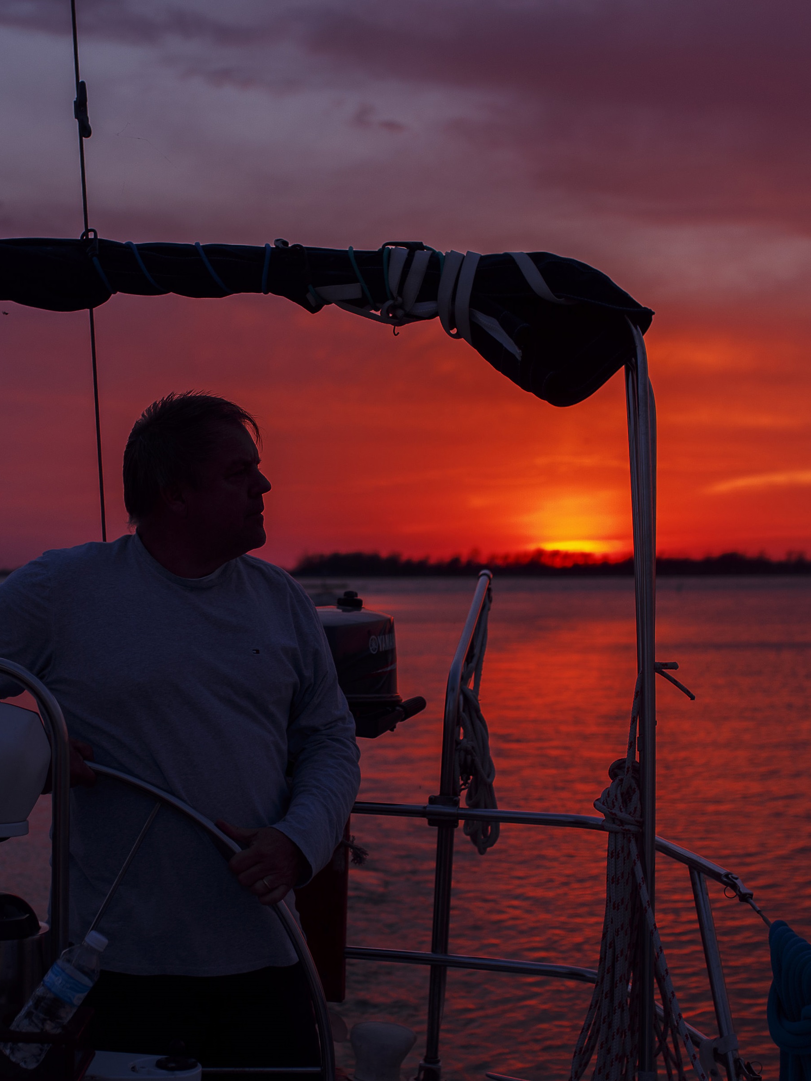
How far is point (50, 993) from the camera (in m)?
1.481
